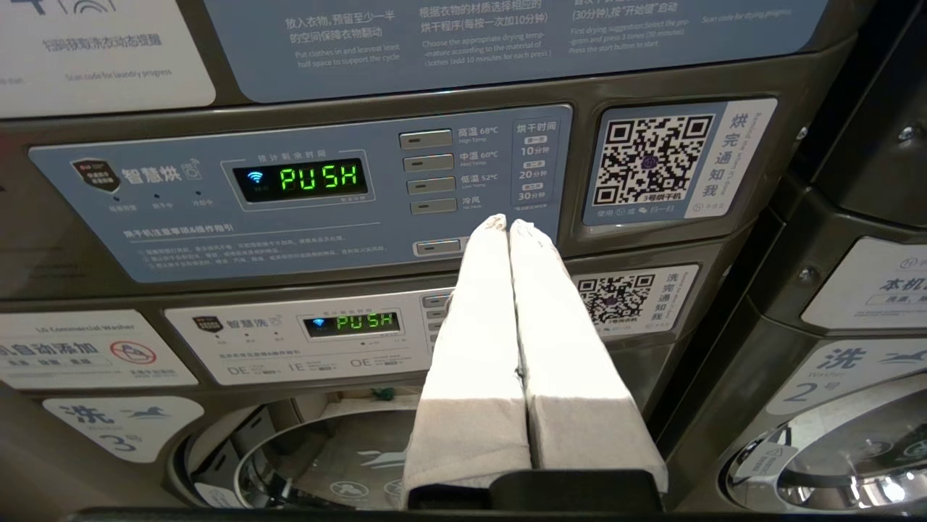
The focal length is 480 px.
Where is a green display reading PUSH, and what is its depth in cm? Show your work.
Location: (316, 178)
Edge pixels: (239, 185), (364, 175)
Span in pixels = sqrt((364 - 239)^2 + (185 - 175)^2) = 125 px
Actual span ≈ 6.9 cm
Distance from the camera = focal length * actual span / span in pixels = 480 * 6.9 / 125 = 26.5 cm
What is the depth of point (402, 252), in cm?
30.4
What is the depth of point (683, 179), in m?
0.297
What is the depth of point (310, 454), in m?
0.596
